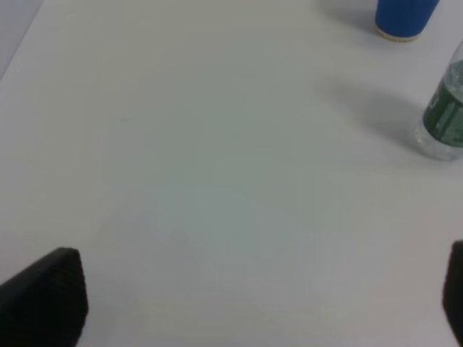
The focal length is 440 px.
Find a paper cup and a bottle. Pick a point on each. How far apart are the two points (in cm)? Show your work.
Paper cup: at (404, 16), depth ≈ 48.7 cm
Bottle: at (444, 120), depth ≈ 38.8 cm
Offset across the image ≈ 12.6 cm
Depth offset = 48.7 − 38.8 = 9.9 cm
Total distance = √(offset across the image² + depth offset²) = √(12.6² + 9.9²) = 16.0 cm
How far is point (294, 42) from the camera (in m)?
0.544
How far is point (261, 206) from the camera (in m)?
0.394
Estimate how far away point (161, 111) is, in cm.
46.7
